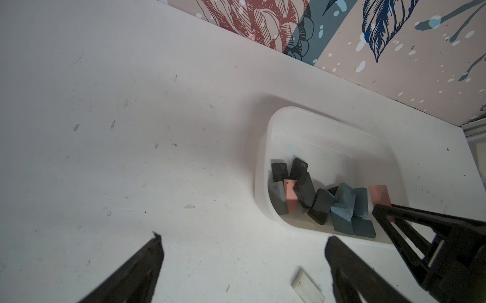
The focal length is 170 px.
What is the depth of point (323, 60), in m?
0.43
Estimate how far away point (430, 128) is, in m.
0.47
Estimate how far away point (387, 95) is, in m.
0.49
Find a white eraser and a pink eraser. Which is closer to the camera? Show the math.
White eraser: at (304, 287), depth ≈ 23.4 cm
Pink eraser: at (289, 183), depth ≈ 25.8 cm
Compare the depths: 23.4 < 25.8
Closer to the camera: white eraser
